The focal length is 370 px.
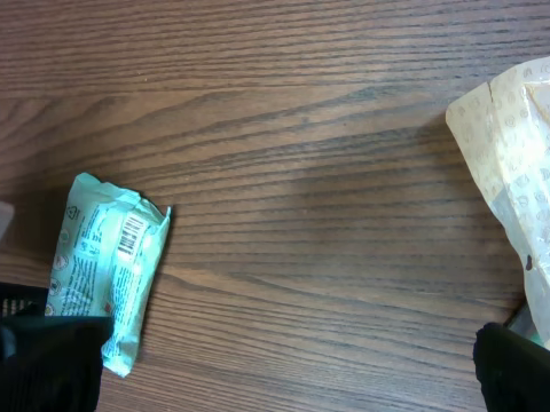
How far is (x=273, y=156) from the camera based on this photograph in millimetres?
231

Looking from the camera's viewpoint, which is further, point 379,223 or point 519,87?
point 379,223

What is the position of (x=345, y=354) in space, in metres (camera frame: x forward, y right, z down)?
(0.236, 0.045, 0.095)

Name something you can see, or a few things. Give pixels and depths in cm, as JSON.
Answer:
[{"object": "packet", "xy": [107, 275], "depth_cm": 27.6}]

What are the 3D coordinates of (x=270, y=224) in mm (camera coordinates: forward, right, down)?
(239, -2, 12)

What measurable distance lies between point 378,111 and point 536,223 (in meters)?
0.098

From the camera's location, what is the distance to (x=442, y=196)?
0.201 meters

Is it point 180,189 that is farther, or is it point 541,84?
point 180,189

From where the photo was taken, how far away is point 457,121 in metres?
0.141

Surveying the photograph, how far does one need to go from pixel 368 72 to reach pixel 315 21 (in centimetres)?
4.3

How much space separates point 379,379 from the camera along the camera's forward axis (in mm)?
231

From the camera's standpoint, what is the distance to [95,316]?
285 millimetres

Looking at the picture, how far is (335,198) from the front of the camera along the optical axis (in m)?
0.222

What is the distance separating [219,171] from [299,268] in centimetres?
8.2

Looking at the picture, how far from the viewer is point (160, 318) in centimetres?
28.1

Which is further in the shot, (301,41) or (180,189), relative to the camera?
(180,189)

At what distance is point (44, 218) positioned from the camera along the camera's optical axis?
0.994 ft

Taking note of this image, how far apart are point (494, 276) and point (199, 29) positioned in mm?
228
